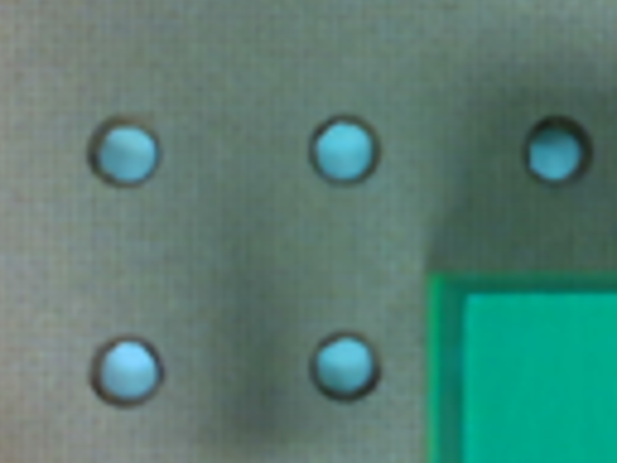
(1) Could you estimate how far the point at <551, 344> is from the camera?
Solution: 14.3 centimeters
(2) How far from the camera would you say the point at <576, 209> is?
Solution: 17.4 centimeters
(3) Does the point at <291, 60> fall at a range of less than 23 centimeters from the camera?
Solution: yes
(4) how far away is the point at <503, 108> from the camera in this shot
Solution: 17.2 centimeters
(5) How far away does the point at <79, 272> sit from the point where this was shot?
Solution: 17.1 centimeters
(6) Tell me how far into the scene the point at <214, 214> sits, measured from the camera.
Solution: 17.2 centimeters
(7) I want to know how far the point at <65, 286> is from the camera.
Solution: 17.1 centimeters
